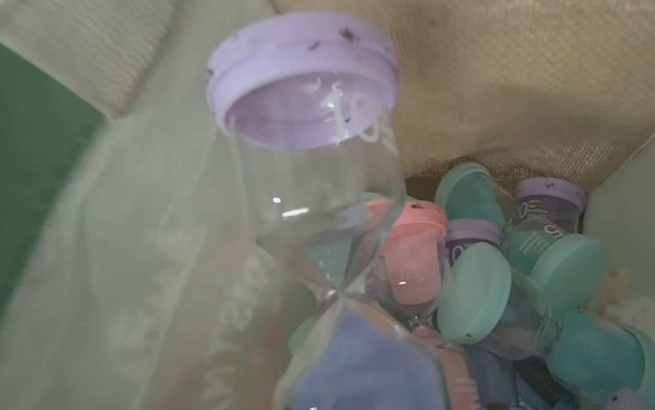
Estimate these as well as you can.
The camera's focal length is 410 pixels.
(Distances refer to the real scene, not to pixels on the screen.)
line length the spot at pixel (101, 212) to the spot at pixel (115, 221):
0.4 centimetres
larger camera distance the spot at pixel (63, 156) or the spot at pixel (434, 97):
The spot at pixel (434, 97)
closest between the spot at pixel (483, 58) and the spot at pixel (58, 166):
The spot at pixel (58, 166)
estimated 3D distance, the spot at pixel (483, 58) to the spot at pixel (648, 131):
9.3 centimetres
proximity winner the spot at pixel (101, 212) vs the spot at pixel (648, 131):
The spot at pixel (101, 212)
